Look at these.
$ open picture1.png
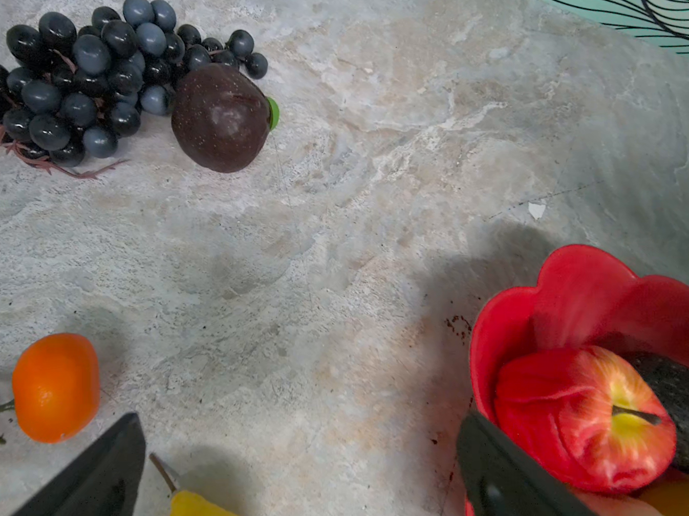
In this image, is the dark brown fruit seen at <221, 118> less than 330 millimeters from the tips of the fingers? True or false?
true
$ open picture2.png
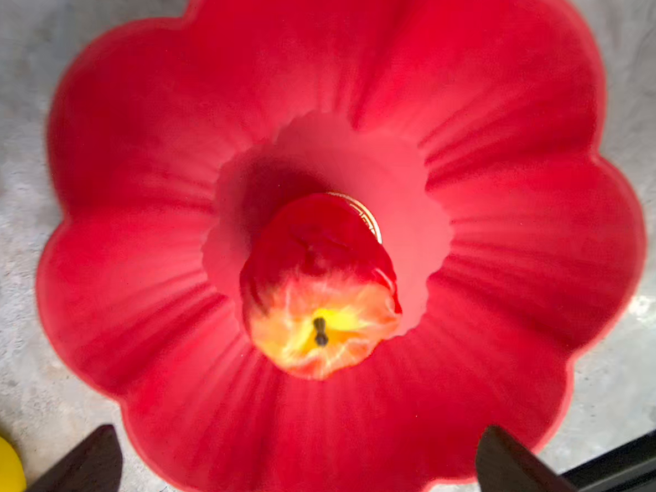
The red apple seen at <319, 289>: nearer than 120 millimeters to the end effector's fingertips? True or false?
true
